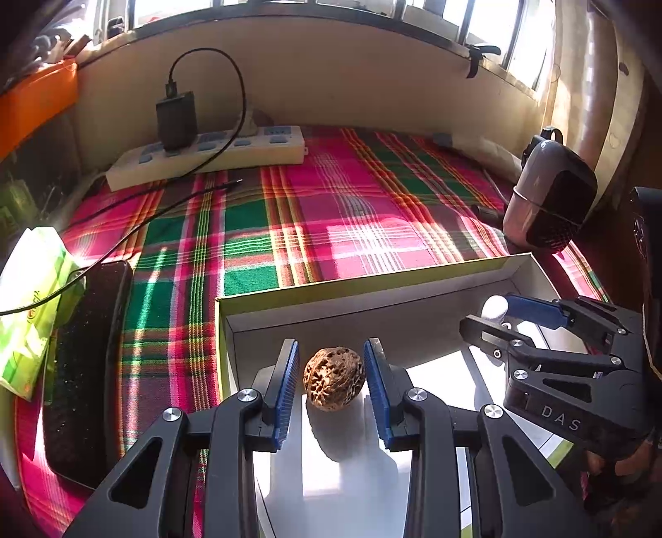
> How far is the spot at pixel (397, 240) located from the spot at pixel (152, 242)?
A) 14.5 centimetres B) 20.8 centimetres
B
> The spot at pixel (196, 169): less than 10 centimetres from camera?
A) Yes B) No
B
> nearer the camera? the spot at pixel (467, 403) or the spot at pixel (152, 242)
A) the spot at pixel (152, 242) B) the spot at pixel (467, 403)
B
